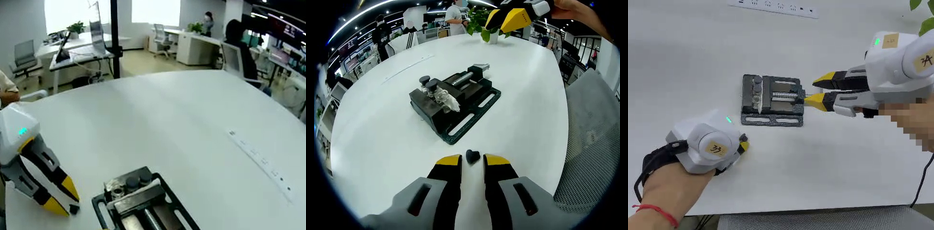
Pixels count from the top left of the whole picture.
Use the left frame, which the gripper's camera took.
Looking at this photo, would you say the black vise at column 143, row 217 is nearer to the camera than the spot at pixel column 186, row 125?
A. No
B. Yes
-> B
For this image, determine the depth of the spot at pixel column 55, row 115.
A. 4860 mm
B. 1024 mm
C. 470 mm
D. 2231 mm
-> C
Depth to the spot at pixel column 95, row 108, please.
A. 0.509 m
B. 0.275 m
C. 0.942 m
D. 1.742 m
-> A
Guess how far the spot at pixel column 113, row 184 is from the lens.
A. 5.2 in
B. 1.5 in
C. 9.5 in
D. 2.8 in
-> C
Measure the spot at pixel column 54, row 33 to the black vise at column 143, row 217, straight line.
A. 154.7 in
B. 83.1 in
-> A
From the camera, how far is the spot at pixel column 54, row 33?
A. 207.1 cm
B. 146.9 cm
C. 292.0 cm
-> C
